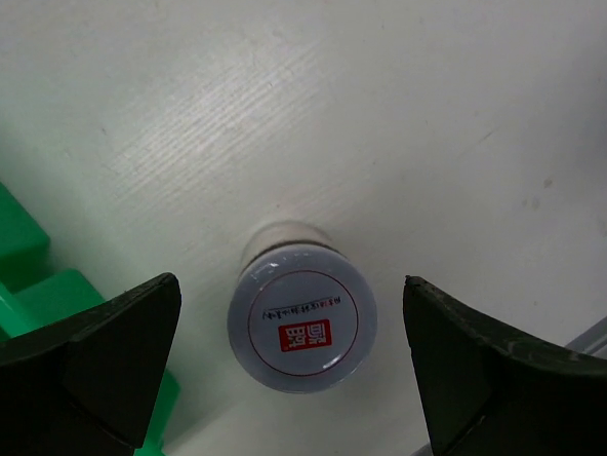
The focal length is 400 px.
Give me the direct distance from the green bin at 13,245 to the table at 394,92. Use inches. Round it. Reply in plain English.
About 9 inches, straight-line.
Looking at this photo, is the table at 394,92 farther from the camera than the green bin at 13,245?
Yes
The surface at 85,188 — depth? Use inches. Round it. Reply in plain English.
Close to 9 inches.
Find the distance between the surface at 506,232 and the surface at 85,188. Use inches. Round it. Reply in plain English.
Around 10 inches, point to point.
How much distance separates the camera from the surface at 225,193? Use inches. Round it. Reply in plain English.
The surface at 225,193 sits about 10 inches away.
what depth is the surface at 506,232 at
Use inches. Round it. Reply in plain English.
Looks like 10 inches.
